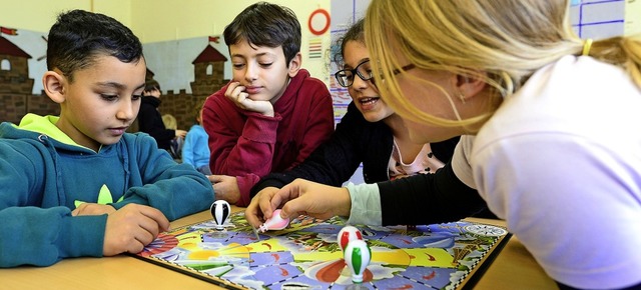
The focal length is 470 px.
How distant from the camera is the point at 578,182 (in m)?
0.35

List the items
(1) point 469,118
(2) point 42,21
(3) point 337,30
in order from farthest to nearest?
(2) point 42,21 > (3) point 337,30 > (1) point 469,118

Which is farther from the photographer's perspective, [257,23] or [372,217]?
[257,23]

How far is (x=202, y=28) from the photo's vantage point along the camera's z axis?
3039mm

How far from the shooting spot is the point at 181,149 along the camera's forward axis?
3.12m

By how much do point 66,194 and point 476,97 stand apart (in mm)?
716

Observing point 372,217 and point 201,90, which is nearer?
point 372,217

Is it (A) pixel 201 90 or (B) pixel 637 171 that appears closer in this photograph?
(B) pixel 637 171

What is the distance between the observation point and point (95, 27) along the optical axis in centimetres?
87

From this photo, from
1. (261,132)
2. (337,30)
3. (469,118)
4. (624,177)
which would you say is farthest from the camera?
(337,30)

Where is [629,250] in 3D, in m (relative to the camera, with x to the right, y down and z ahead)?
(0.24, 0.08, 0.36)

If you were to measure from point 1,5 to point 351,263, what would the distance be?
3.20 metres

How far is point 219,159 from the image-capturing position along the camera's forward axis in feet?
4.19

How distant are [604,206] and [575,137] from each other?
0.06 meters

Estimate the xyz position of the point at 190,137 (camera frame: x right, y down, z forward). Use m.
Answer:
(-0.80, -0.05, 2.86)

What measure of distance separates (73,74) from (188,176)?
0.28 m

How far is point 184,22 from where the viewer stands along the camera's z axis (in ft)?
10.3

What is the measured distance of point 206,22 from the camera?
9.90 feet

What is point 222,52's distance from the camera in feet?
9.61

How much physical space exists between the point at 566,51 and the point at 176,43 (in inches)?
120

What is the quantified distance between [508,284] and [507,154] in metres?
0.24

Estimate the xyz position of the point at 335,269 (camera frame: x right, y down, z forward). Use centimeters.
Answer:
(2, 15, 57)

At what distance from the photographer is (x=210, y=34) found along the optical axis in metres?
3.00
